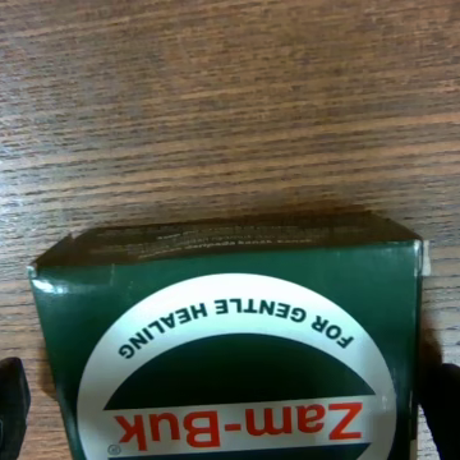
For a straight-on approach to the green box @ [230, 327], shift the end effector 1 mm left and 28 mm up.
